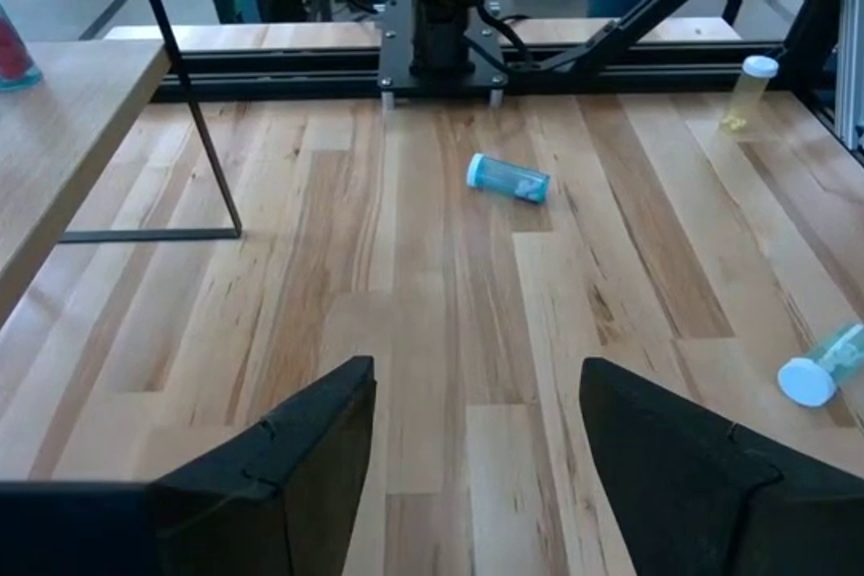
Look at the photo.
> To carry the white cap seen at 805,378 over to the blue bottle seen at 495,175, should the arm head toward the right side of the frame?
No.
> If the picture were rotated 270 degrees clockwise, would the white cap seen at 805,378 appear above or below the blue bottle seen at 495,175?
Above.
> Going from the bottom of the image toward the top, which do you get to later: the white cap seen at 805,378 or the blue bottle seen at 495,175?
The blue bottle.
